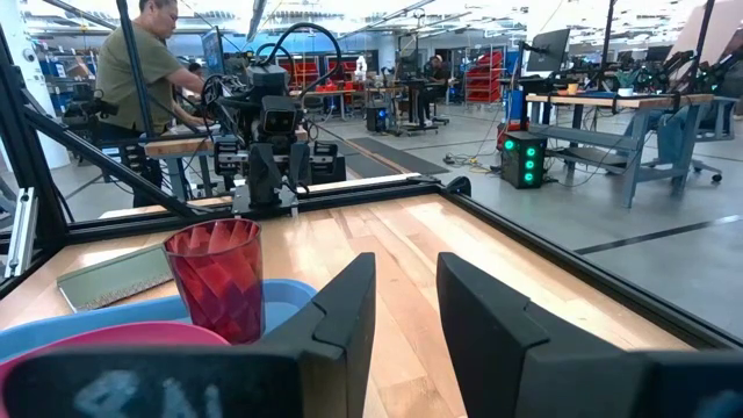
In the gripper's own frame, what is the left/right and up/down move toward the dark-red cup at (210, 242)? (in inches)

Move 6.7 inches to the left and 4.2 inches down.

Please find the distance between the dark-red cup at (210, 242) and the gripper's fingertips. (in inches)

The dark-red cup at (210, 242) is 12.5 inches away.

